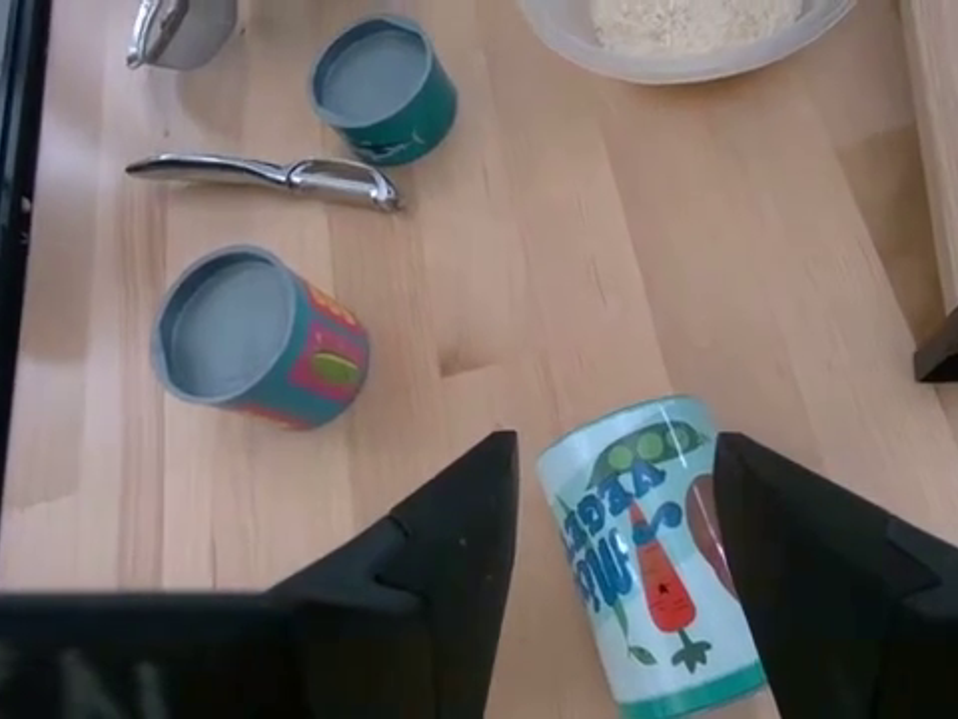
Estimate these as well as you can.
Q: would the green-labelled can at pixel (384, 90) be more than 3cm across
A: Yes
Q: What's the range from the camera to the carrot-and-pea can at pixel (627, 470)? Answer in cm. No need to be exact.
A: 19cm
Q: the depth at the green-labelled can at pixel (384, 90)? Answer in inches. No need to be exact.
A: 12in
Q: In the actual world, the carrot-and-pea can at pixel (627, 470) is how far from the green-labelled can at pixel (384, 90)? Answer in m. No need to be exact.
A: 0.22m
